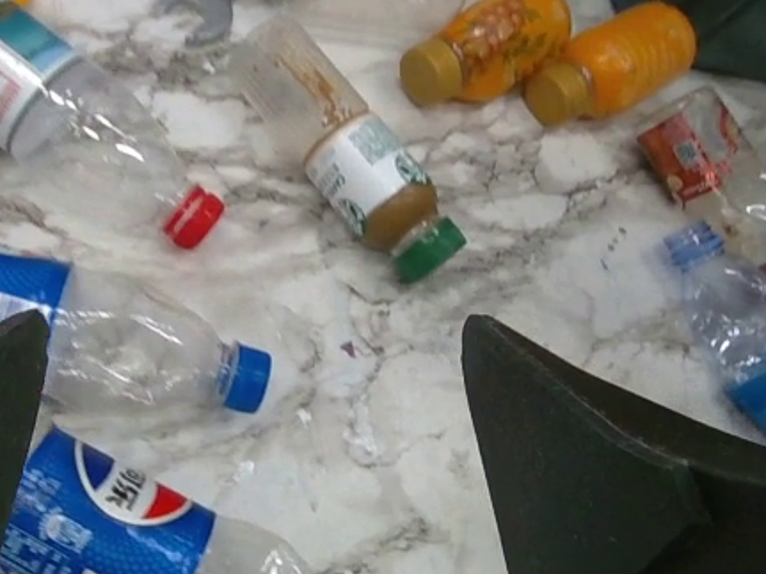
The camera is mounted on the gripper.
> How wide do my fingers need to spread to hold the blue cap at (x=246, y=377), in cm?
2.0 centimetres
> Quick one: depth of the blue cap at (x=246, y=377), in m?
0.312 metres
